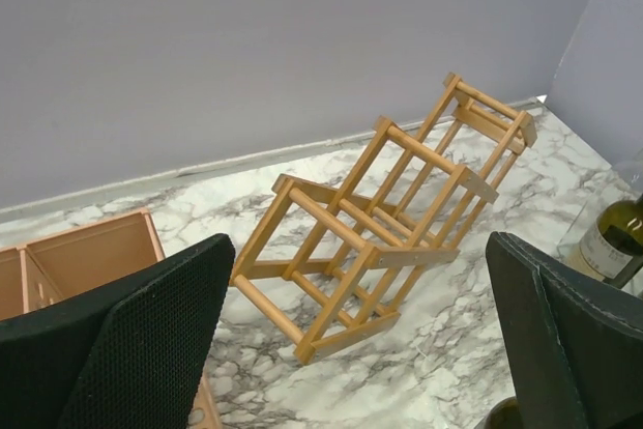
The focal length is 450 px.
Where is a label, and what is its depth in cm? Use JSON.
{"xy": [597, 260], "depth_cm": 54.2}
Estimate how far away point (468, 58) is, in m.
0.883
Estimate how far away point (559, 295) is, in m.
0.094
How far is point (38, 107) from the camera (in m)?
0.585
